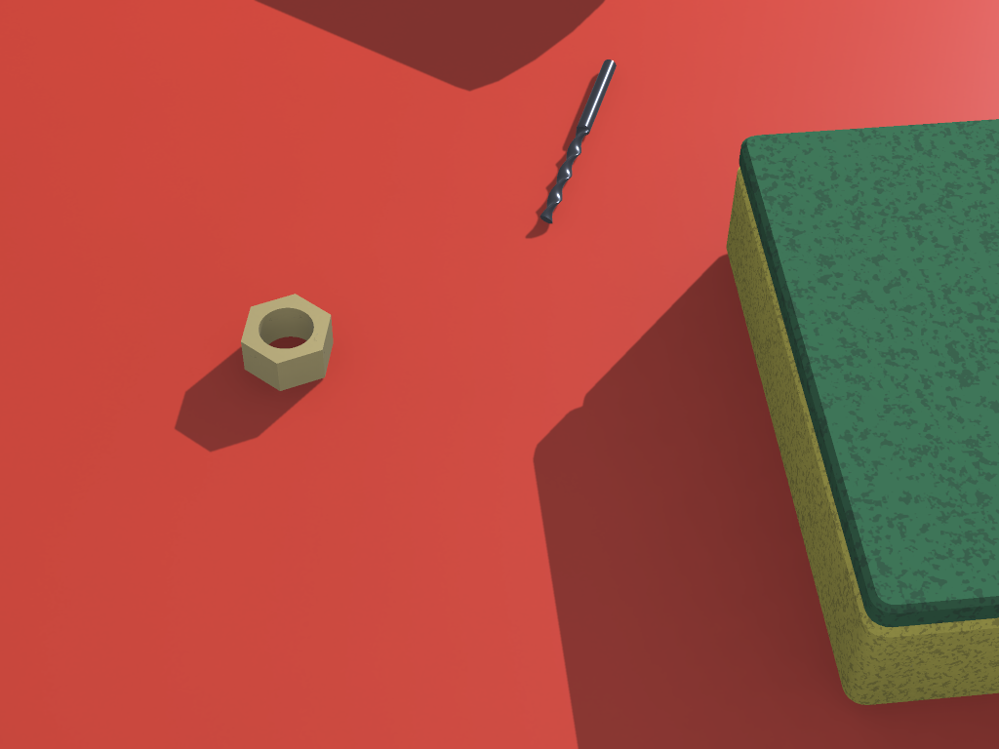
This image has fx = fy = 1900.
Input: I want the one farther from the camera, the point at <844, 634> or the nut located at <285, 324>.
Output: The nut located at <285, 324>.
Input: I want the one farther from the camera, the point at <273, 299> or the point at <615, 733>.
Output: The point at <273, 299>.
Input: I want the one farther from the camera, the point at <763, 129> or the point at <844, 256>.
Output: The point at <763, 129>.
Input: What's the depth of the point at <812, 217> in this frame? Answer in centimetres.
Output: Approx. 36.0 cm.
